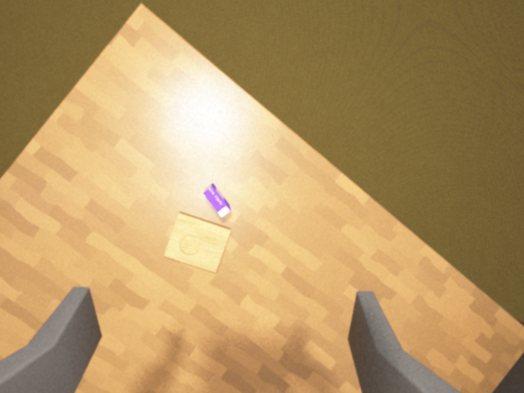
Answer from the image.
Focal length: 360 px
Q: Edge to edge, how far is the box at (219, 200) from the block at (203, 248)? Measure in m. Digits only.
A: 0.020
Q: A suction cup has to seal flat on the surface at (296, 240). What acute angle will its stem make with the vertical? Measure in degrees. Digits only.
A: 0
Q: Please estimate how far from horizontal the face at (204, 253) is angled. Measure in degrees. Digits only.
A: 1
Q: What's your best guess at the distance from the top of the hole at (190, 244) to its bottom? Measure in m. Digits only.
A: 0.005
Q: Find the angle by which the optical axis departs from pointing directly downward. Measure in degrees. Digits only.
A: 10
